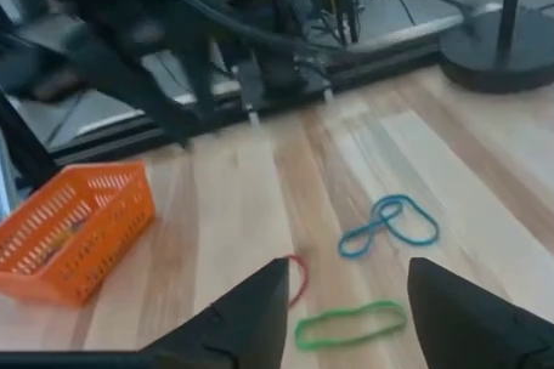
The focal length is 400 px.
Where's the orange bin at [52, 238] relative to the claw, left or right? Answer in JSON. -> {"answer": "left"}
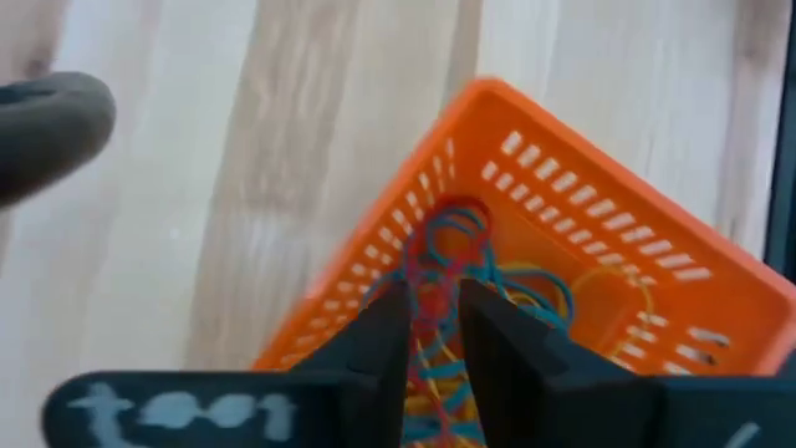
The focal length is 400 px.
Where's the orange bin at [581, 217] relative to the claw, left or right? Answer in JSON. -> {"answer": "right"}
